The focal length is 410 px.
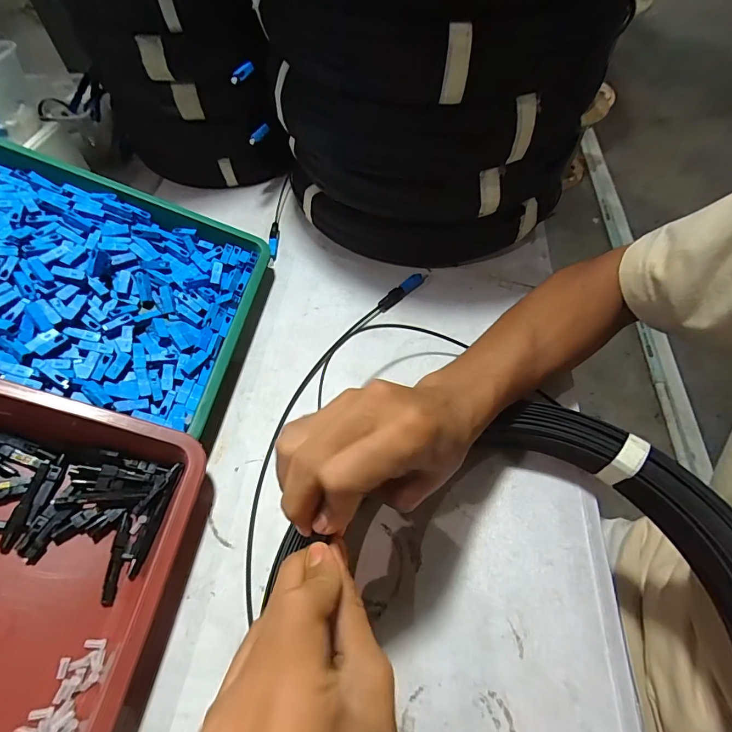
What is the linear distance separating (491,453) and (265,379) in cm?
20.6

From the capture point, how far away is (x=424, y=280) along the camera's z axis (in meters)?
0.432

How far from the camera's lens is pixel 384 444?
0.185 meters

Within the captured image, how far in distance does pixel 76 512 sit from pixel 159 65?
426 mm

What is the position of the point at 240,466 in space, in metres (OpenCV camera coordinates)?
(-0.102, 0.081, 0.331)

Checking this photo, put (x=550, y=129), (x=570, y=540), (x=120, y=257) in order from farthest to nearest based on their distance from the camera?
1. (x=120, y=257)
2. (x=550, y=129)
3. (x=570, y=540)

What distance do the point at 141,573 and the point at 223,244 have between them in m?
0.310

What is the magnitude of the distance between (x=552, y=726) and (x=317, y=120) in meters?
0.451

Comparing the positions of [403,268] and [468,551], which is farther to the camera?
[403,268]

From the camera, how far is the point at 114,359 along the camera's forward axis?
0.339 m

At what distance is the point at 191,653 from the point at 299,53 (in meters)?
0.438

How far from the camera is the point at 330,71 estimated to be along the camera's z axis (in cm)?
31.1

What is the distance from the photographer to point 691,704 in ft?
0.955

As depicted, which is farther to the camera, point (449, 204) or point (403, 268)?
point (403, 268)

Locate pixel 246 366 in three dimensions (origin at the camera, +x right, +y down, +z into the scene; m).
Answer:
(-0.112, 0.000, 0.383)

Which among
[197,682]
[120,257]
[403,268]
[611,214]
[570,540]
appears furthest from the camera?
[611,214]

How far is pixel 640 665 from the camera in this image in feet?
1.097

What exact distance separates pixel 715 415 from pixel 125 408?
1.365 metres

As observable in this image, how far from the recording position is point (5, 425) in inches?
11.60

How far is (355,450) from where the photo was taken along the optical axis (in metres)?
0.184

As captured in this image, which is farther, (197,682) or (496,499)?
(496,499)

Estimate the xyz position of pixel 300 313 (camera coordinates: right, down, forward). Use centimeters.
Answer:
(-6.7, -5.4, 42.0)

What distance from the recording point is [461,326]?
0.400 meters
